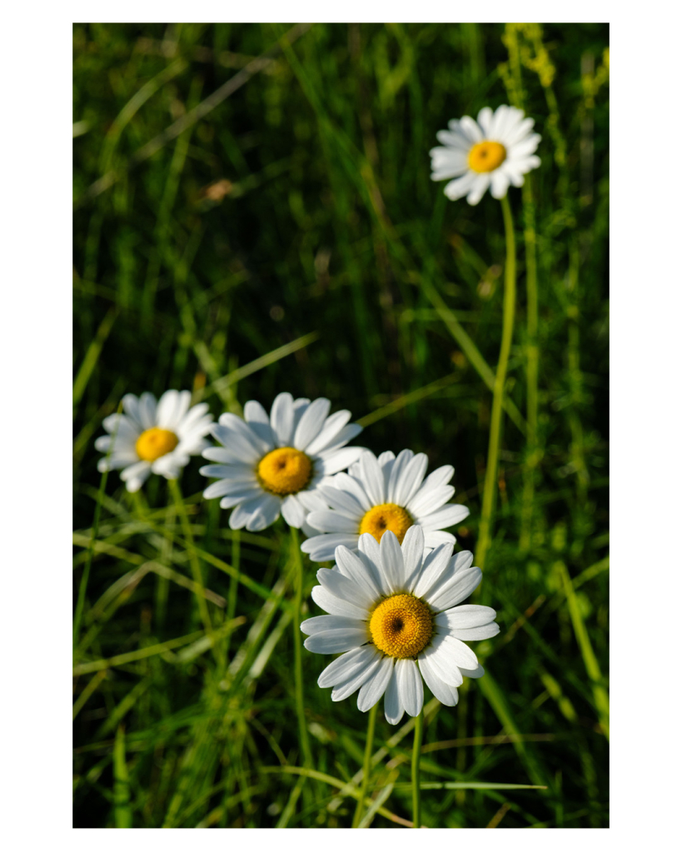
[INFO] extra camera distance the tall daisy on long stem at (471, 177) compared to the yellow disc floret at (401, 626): 0.107m
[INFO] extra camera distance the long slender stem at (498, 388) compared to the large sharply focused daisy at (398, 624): 0.099m
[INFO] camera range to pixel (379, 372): 0.432m
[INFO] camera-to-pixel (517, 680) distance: 0.353m
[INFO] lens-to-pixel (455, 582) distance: 0.236m
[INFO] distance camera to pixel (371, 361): 0.423m
